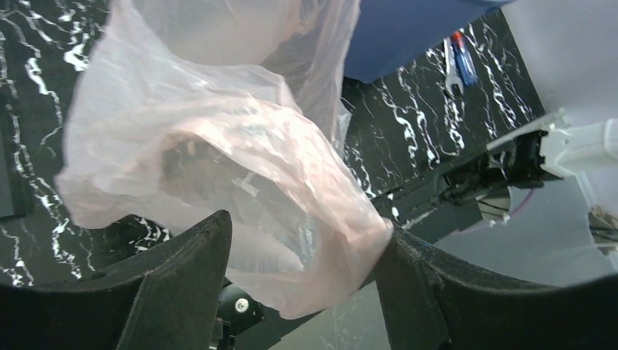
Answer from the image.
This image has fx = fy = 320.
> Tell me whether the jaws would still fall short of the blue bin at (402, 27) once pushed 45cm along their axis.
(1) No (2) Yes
1
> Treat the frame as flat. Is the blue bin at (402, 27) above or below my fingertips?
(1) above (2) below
1
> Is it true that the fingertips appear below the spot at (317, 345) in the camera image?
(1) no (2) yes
1
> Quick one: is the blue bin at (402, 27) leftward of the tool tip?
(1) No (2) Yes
1
